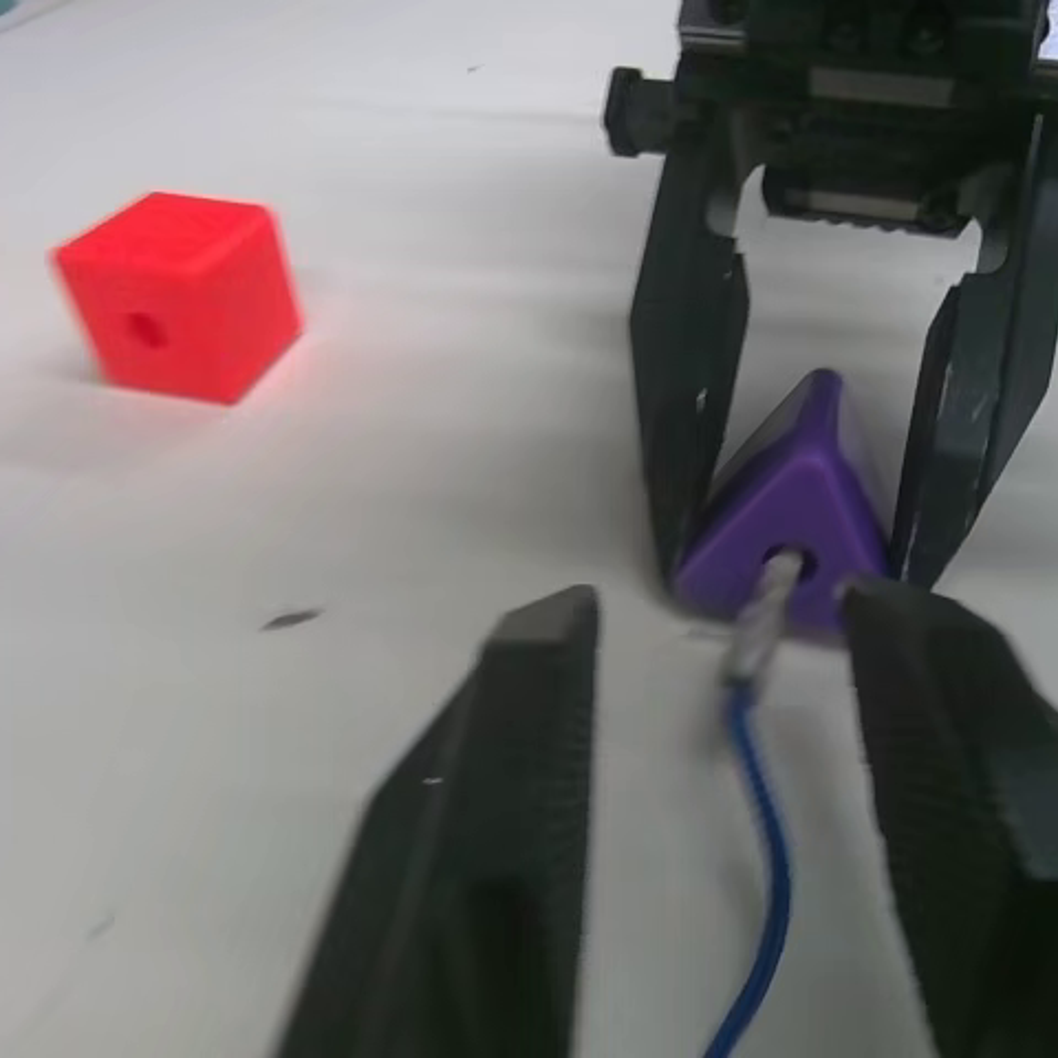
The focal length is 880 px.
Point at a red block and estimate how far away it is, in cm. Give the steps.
Position in the image: (181, 285)
Edge pixels: (145, 197), (234, 401)
Size in the image = √((234 − 145)² + (401 − 197)²) = 223 px
Real size ≈ 4.1 cm
Distance = focal length × real size ÷ size in the image = 880 × 4.1 ÷ 223 = 16.2 cm
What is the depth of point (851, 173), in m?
0.147
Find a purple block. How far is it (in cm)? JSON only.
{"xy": [799, 486], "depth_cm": 12.1}
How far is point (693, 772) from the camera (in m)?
0.112
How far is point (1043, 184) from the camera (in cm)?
12.1
